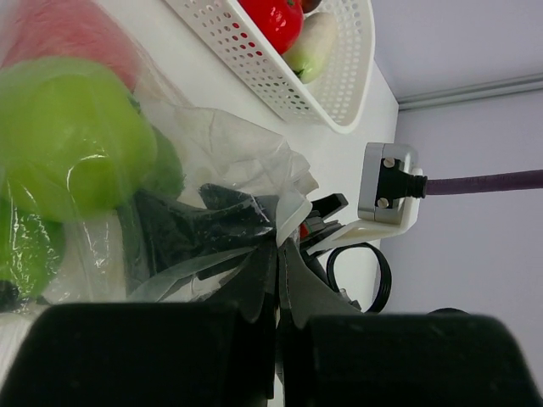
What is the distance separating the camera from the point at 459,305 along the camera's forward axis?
663 mm

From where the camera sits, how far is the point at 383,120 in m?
0.766

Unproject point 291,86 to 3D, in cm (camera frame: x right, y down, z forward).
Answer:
(1.7, -12.6, 35.6)

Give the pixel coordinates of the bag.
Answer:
(229, 153)

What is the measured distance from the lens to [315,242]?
0.597 ft

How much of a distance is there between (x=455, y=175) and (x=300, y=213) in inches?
28.53

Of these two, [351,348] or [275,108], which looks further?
[275,108]

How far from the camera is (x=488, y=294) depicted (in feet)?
2.102

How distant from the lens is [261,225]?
14.1 cm

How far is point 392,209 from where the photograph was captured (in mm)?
159

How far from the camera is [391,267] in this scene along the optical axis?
2.511 feet

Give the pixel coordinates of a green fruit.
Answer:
(67, 145)

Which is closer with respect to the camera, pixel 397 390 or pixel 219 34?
pixel 397 390

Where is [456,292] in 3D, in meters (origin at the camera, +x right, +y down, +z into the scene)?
(0.371, 0.182, 0.673)

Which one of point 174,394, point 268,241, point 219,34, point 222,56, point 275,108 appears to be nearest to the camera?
point 174,394

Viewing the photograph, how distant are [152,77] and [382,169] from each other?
0.776ft

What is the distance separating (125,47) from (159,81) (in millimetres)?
40

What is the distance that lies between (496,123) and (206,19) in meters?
0.703

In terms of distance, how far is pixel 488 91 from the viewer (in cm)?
75.0
